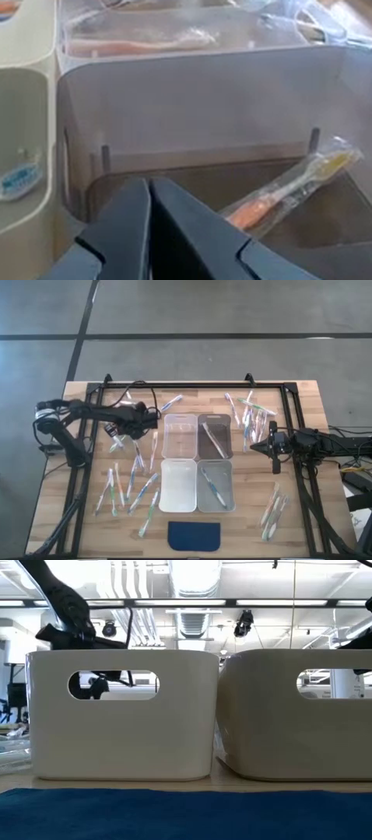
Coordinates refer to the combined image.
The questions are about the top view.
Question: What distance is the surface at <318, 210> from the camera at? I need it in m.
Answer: 0.323 metres

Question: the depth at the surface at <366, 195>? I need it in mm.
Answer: 333 millimetres

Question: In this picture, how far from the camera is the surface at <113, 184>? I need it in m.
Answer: 0.330 metres

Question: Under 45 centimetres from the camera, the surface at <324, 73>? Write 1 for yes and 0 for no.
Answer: 1

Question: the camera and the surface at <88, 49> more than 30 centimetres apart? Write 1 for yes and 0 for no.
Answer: 1

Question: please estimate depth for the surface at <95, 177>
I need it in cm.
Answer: 33.3 centimetres

